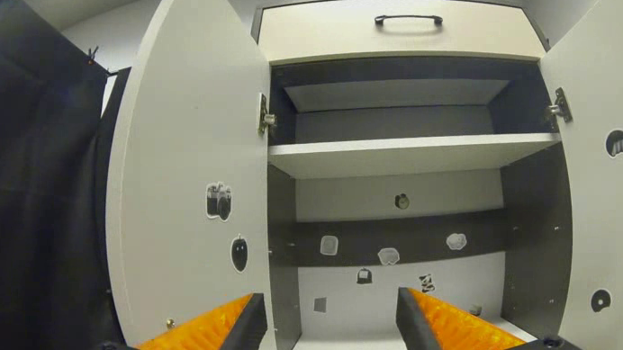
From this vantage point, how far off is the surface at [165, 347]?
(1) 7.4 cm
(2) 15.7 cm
1
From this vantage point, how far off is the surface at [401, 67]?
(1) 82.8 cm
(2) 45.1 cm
2
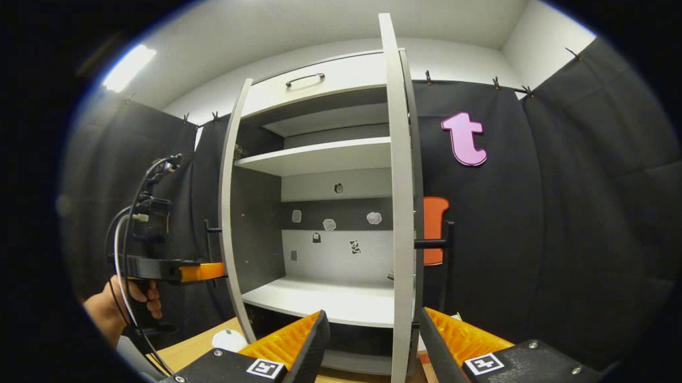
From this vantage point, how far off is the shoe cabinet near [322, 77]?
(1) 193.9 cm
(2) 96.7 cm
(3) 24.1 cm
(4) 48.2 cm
4
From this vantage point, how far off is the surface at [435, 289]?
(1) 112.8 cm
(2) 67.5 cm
2
